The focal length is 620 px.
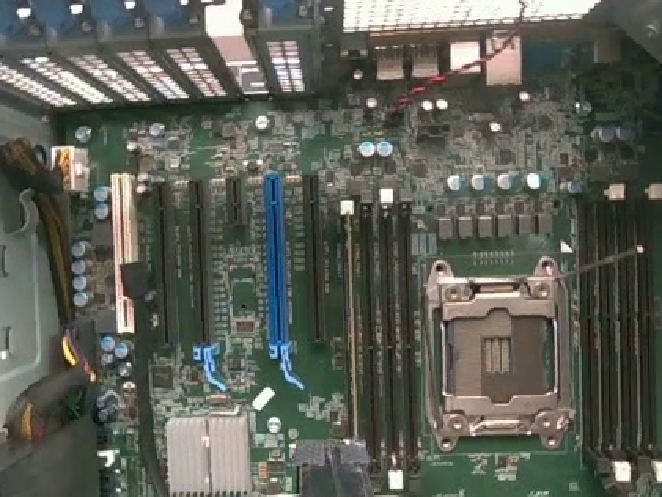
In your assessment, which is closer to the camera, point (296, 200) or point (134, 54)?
point (134, 54)

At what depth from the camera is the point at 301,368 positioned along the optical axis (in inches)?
13.31

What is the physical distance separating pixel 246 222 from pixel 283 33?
0.398 feet

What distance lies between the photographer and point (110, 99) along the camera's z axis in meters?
0.318

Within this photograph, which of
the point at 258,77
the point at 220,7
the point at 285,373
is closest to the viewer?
the point at 220,7

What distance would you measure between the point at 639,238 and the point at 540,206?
0.054m

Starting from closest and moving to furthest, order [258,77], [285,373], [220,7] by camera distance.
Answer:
[220,7], [258,77], [285,373]

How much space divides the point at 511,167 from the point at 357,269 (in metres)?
0.098

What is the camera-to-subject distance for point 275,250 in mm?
329

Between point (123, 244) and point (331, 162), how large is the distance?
120mm

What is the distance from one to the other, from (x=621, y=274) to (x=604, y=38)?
12.1 centimetres

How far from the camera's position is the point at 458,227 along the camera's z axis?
33.3cm

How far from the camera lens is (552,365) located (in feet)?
1.103

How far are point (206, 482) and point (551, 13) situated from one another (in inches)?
11.48

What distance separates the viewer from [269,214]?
0.328 m

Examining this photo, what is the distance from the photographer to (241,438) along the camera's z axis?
331 millimetres

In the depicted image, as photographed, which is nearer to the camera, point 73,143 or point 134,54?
point 134,54

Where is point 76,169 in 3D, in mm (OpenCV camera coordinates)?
(-134, -42, 317)

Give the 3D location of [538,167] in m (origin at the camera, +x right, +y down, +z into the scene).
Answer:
(0.110, -0.043, 0.337)

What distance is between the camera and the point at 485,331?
0.335 m

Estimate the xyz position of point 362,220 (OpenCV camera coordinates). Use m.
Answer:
(0.016, -0.015, 0.333)

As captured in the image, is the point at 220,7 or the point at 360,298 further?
the point at 360,298

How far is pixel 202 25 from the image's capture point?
0.752ft
